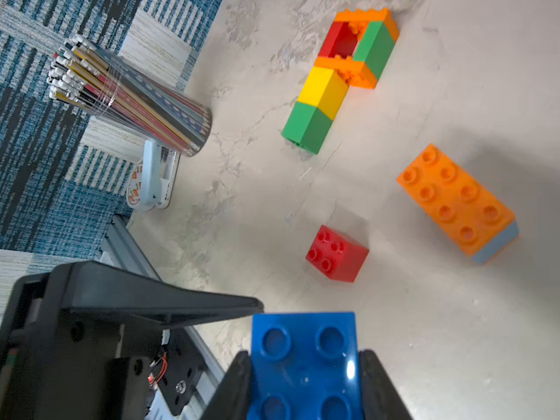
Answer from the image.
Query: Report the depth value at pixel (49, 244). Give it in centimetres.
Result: 60.5
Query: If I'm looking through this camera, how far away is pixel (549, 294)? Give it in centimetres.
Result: 17.4
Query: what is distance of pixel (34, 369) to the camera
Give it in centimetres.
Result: 12.2
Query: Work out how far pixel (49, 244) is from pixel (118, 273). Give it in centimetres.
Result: 59.1
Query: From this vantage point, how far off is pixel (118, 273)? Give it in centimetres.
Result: 13.9
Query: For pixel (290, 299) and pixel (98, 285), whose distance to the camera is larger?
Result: pixel (290, 299)
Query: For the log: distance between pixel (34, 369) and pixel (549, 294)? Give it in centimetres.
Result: 26.6
